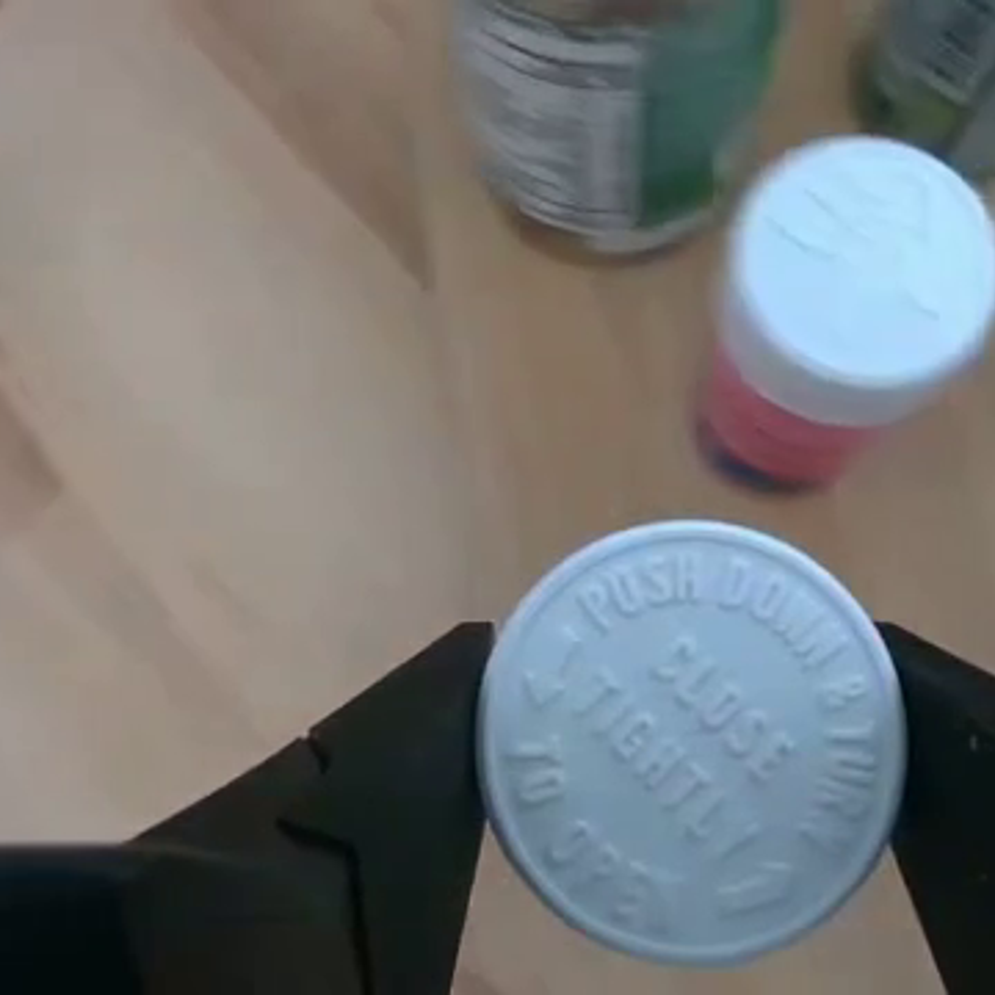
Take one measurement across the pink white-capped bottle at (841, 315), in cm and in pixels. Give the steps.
True size ≈ 3.7 cm
Edges: (720, 293), (984, 343)
Apparent size = √((984 − 720)² + (343 − 293)²) = 269 px
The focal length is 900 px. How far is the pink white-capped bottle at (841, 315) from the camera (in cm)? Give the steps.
Depth = focal length × true size ÷ apparent size = 900 × 3.7 ÷ 269 = 12.4 cm
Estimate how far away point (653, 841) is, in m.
0.086
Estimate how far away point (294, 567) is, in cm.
24.0
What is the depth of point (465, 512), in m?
0.242
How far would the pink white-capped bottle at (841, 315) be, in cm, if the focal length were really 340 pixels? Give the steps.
Depth = focal length × true size ÷ apparent size = 340 × 3.7 ÷ 269 = 4.7 cm
